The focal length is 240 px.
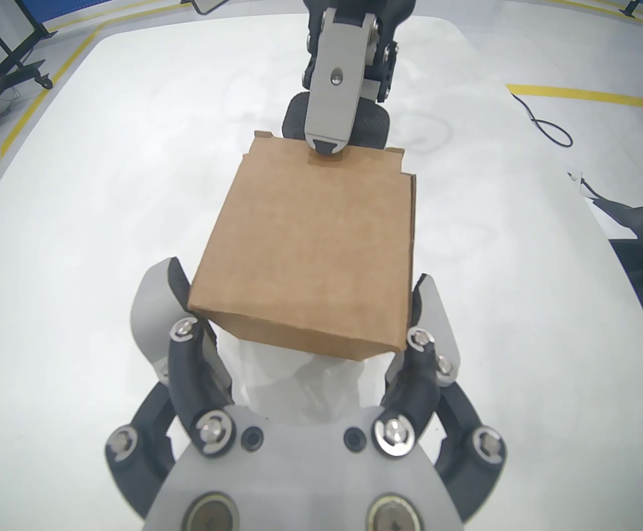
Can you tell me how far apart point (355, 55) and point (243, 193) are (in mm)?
71

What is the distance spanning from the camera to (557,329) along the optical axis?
0.156 meters

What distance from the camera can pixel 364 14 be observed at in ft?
0.282

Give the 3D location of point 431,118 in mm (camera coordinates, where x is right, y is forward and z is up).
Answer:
(134, 251, 163)

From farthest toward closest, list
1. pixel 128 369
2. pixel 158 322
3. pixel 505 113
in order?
1. pixel 505 113
2. pixel 128 369
3. pixel 158 322

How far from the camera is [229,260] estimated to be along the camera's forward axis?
3.55 inches

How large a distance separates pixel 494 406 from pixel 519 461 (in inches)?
1.27

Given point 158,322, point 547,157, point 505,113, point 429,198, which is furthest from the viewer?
point 505,113

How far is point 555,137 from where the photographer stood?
1.052 m

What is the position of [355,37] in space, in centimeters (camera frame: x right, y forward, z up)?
(1.9, 8.8, 8.9)

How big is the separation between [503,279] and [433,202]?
0.081 metres

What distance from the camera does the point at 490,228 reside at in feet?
0.629

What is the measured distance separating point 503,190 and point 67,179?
0.419m

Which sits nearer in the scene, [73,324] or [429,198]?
[73,324]

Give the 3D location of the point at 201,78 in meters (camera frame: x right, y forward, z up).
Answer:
(-0.133, 0.290, 0.241)

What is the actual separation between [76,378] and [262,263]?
6.54 inches

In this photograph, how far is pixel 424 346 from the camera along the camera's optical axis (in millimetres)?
82

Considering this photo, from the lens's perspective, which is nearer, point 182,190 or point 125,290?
point 125,290

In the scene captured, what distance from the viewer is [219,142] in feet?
0.786

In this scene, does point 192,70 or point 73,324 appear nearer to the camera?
point 73,324

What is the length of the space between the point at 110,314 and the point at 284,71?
327 mm

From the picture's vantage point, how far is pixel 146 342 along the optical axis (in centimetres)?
8.1

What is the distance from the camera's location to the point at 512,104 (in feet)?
0.866
